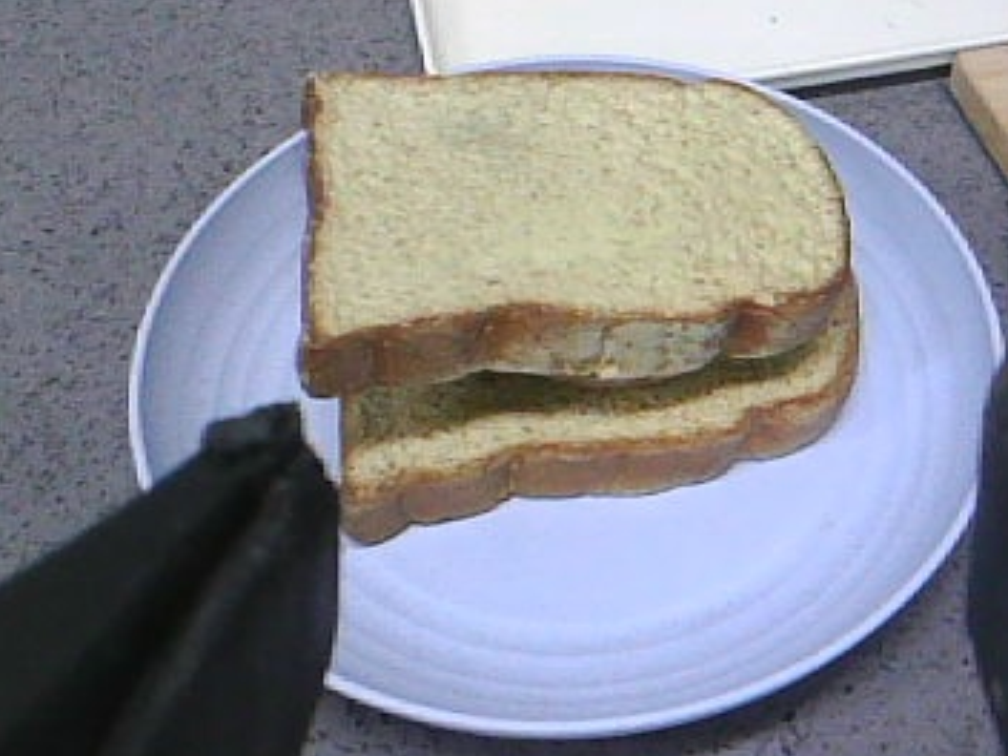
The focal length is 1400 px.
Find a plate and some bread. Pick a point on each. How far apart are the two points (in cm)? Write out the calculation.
Plate: at (602, 617), depth ≈ 33.8 cm
Bread: at (577, 224), depth ≈ 35.5 cm
Difference in the image plane ≈ 9.4 cm
Depth difference = 35.5 - 33.8 = 1.7 cm
Distance = sqrt(difference in the image plane^2 + depth difference^2) = sqrt(9.4^2 + 1.7^2) = 9.6 cm
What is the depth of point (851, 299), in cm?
38.5
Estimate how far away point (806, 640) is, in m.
0.32
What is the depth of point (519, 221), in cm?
35.3
